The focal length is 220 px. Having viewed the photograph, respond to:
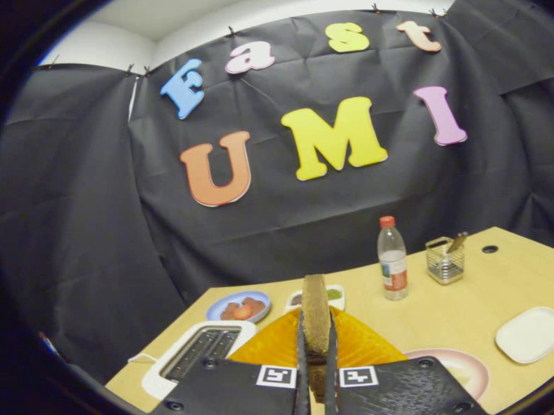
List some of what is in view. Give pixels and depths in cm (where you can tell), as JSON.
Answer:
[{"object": "white tray", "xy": [533, 334]}, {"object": "small white dish", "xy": [333, 294]}, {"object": "wooden table", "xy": [465, 308], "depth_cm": 28.1}, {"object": "pink plate", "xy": [461, 367]}, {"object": "red cap", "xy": [388, 222], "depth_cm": 42.8}, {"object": "wire holder", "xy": [445, 261]}]

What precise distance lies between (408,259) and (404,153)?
1.524 ft

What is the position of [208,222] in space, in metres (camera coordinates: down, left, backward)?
(0.074, 0.298, -0.933)

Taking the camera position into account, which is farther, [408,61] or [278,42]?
[278,42]

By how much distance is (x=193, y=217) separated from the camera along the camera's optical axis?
939 millimetres

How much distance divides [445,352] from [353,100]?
0.95 m

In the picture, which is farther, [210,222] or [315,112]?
[210,222]

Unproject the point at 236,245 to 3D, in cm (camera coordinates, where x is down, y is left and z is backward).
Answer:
(18.0, 17.4, -91.7)

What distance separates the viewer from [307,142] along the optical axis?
836 mm

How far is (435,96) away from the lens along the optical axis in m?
0.66

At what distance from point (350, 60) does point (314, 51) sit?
172 mm

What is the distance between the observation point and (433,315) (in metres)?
0.32

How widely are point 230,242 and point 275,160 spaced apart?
0.43m

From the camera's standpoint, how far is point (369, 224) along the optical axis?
0.80m

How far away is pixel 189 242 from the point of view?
3.070 feet

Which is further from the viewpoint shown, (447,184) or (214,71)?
(214,71)

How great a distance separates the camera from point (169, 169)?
0.94m

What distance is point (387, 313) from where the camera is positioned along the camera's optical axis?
0.40 m
